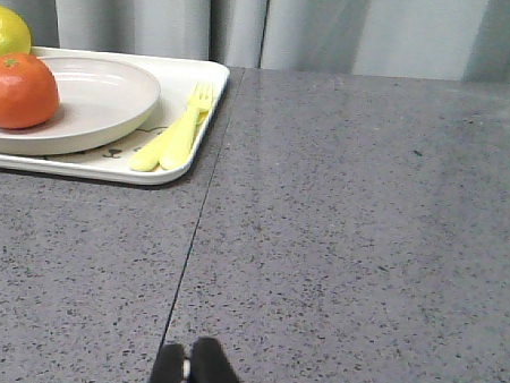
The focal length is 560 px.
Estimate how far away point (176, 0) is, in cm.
64.1
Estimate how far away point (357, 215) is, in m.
0.41
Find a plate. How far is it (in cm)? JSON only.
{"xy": [108, 98], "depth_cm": 57.0}
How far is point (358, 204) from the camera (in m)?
0.42
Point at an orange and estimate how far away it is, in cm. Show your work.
Position in the image: (15, 86)
Edges: (17, 53), (17, 128)
Size in the image = 128 − 53 = 75 px
Real size ≈ 6.5 cm
Distance = focal length × real size ÷ size in the image = 560 × 6.5 ÷ 75 = 48.5 cm
